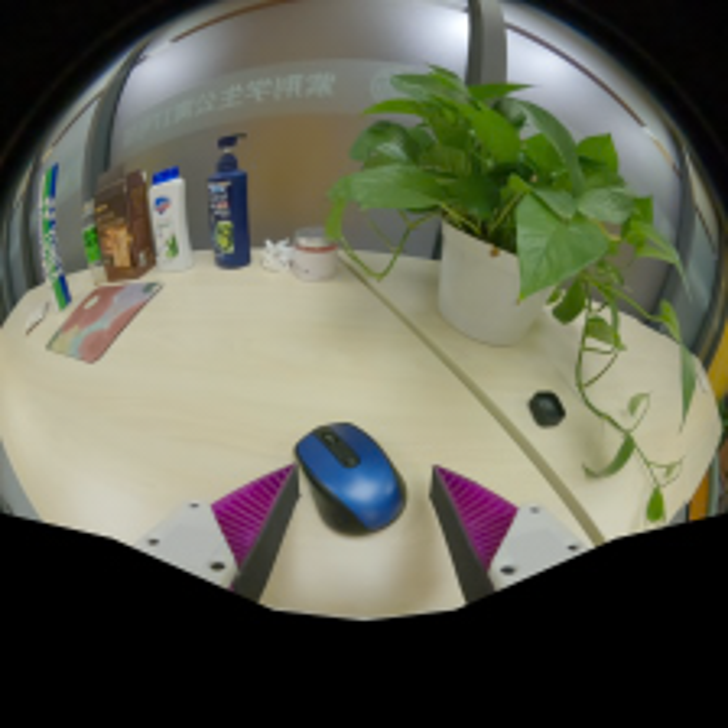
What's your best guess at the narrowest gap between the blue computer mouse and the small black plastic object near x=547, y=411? 178 mm
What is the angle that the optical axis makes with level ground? 44°
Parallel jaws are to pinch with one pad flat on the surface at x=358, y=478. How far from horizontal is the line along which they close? 83°
